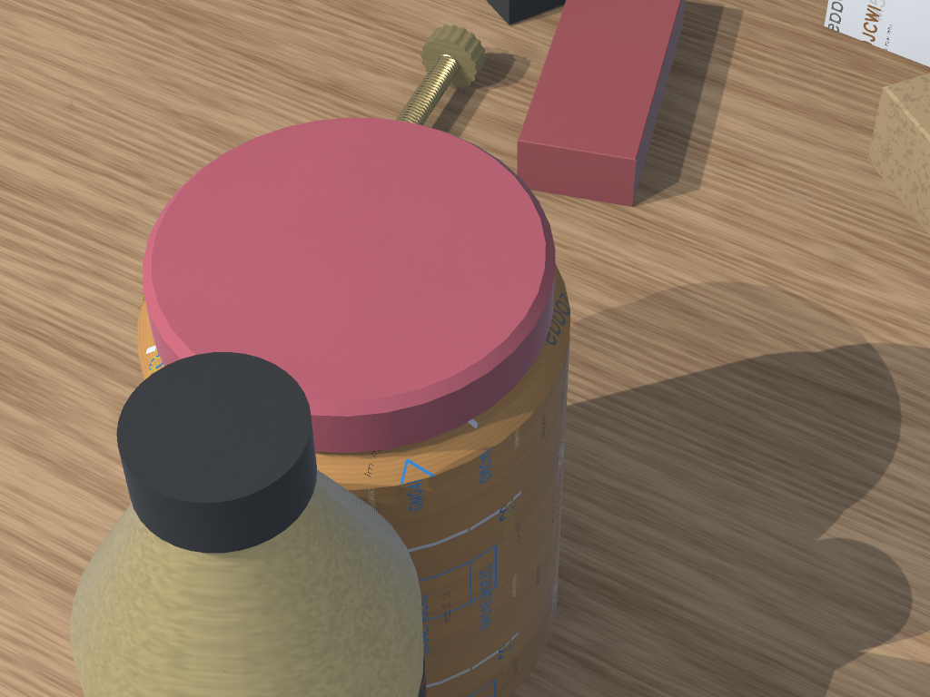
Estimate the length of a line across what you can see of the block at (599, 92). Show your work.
Actual size ~ 3.7 cm
Edge pixels: (540, 76), (658, 109)
Apparent size = sqrt((658 - 540)**2 + (109 - 76)**2) = 123 px
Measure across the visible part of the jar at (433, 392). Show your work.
Actual size ~ 11.4 cm
Edge pixels: (222, 155), (559, 533)
Apparent size = sqrt((559 - 222)**2 + (533 - 155)**2) = 506 px
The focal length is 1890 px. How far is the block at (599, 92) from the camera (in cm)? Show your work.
Distance from the camera = focal length * actual size / apparent size = 1890 * 3.7 / 123 = 56.9 cm
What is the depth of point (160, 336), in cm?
36.5
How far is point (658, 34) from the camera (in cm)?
58.4
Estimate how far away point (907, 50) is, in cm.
60.2
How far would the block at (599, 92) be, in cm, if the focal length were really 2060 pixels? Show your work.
Distance from the camera = focal length * actual size / apparent size = 2060 * 3.7 / 123 = 62.0 cm
